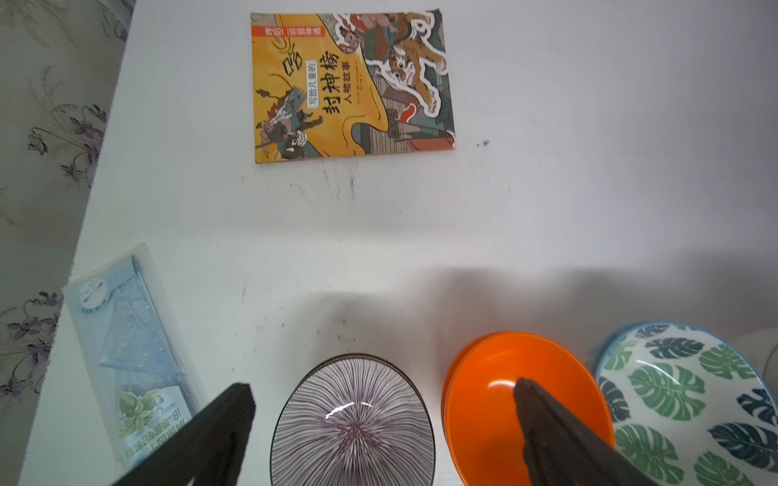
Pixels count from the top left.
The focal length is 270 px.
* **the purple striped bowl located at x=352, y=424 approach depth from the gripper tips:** 7.8 cm.
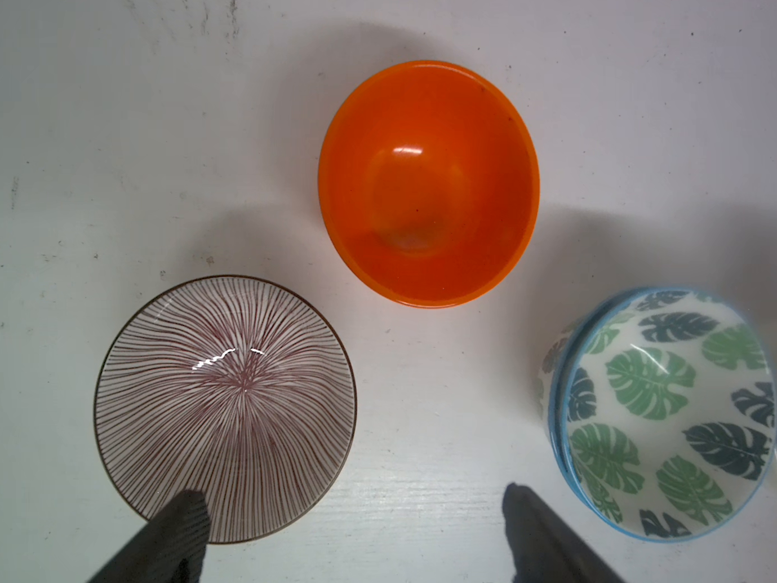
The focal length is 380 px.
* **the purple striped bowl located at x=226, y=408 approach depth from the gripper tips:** 10.1 cm.
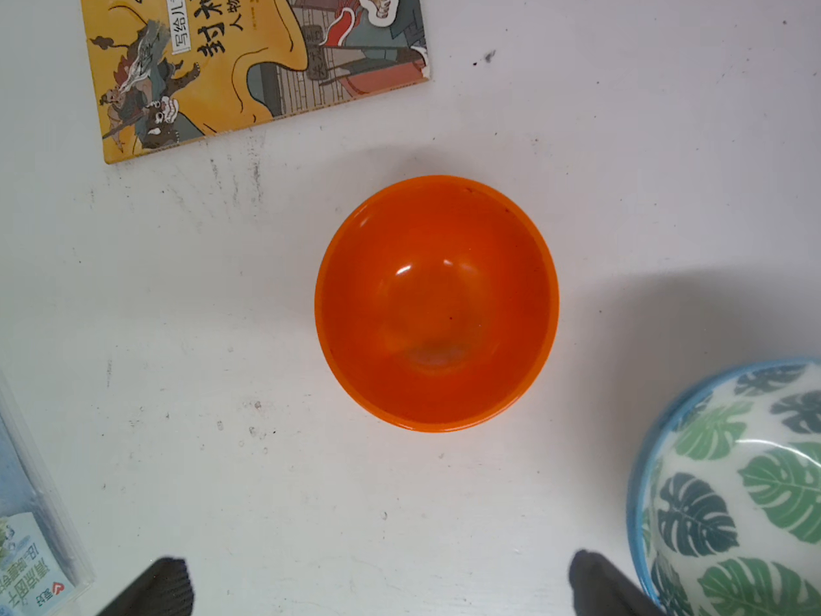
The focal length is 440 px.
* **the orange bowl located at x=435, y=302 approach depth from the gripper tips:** 16.4 cm.
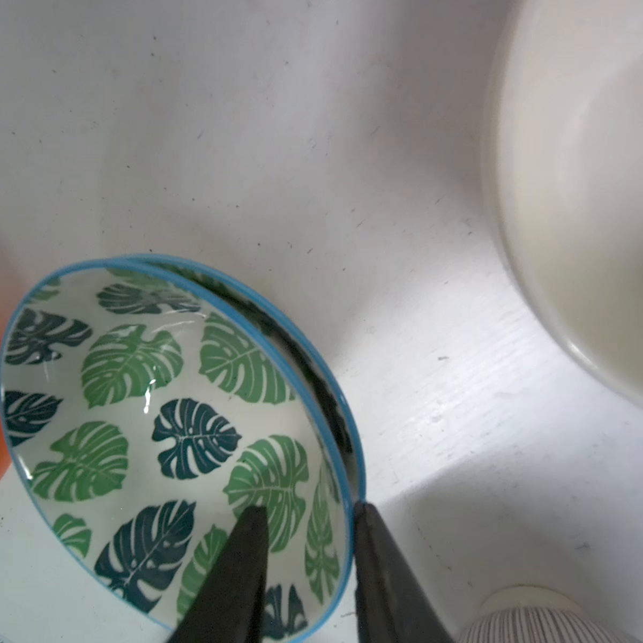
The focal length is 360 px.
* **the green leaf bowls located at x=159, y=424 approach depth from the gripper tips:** 5.6 cm.
